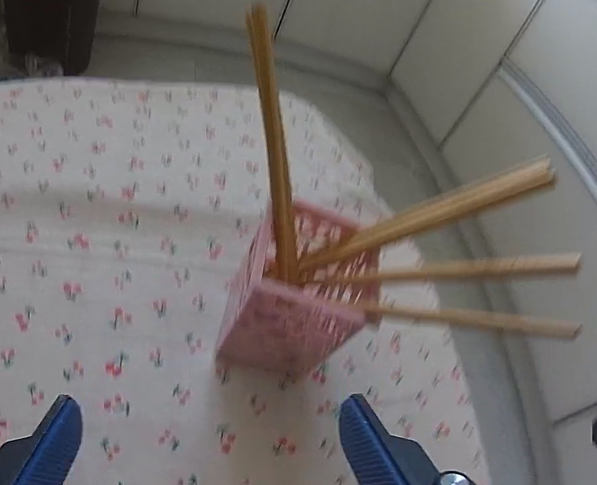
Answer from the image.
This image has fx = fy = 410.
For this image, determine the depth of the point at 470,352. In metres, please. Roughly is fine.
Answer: It's about 0.77 m away.
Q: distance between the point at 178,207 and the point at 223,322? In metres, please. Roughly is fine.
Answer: About 0.11 m.
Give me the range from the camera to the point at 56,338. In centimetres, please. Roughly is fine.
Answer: The camera is 24 cm from the point at 56,338.
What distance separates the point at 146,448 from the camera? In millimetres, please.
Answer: Roughly 218 mm from the viewpoint.
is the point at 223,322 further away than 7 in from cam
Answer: yes
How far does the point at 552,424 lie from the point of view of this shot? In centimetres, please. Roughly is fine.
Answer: 63 cm.
